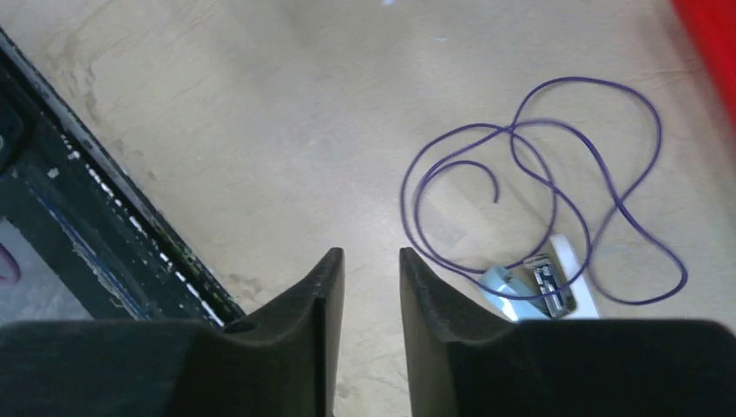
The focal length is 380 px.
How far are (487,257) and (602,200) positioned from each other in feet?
0.23

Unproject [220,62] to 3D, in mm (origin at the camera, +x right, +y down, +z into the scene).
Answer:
(-103, -102, 250)

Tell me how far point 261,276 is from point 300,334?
9.17 inches

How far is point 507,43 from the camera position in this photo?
0.660ft

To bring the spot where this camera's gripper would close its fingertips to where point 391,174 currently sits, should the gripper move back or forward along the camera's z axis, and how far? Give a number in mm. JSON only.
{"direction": "forward", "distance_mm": 88}

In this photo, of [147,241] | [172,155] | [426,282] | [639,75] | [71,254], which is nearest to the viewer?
[426,282]

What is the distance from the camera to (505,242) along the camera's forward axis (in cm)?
22.8

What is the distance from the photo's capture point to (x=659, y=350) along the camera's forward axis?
0.03 m

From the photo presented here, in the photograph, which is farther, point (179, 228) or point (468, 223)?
point (179, 228)

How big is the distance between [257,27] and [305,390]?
0.772ft

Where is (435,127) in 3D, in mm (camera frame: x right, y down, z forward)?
(35, -52, 223)

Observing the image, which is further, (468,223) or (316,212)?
(316,212)

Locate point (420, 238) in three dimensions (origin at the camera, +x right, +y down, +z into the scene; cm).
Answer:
(2.9, 1.5, 24.3)

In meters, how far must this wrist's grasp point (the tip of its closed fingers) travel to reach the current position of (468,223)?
0.10

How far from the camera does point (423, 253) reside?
0.24 m

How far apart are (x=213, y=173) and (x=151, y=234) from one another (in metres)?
0.08

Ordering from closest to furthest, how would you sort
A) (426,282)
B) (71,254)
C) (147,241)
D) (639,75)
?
(426,282)
(639,75)
(147,241)
(71,254)

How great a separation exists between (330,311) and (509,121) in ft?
0.54

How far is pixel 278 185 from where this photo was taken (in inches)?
10.31

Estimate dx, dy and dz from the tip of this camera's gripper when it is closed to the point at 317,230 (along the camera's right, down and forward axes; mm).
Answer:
(-38, -4, 113)

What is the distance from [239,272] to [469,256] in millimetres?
174

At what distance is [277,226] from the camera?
0.27 meters

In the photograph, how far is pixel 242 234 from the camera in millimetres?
281

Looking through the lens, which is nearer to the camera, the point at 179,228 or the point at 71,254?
the point at 179,228

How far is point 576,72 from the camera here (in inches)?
7.70

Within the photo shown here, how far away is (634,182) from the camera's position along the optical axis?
0.659ft

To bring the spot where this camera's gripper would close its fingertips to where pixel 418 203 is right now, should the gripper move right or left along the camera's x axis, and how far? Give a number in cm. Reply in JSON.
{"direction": "right", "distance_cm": 2.9}
